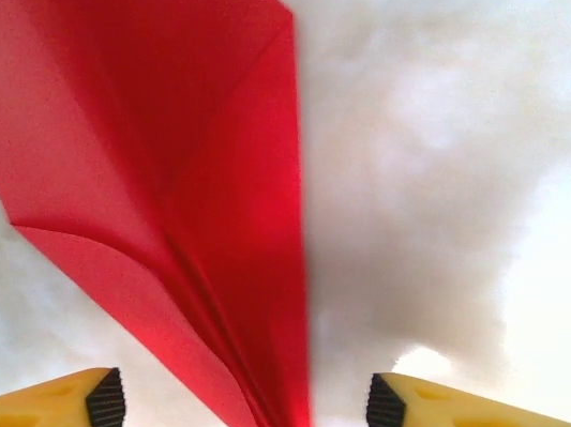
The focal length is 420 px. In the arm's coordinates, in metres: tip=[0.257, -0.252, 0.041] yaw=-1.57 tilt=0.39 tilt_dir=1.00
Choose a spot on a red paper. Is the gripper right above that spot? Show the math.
Red paper: at (124, 106)
Where the gripper would land: (279, 335)
Error right in the image ≈ -0.045 m
Error up in the image ≈ 0.063 m
Image right, in the arm's axes = (cos(yaw), sin(yaw)) = (cos(-1.57), sin(-1.57)) = (0.001, -1.000)
Image up, in the arm's axes = (-sin(yaw), cos(yaw)) = (1.000, 0.001)
Move = error right × image right + error up × image up = -0.045 × (0.001, -1.000) + 0.063 × (1.000, 0.001) = (0.063, 0.045) m
Target = tip + move = (0.257, -0.252) + (0.063, 0.045) = (0.320, -0.207) m
Length of the move = √(0.063² + 0.045²) = 0.077 m
Lined up (within 0.02 m)? 0.077 ≥ 0.02, so no
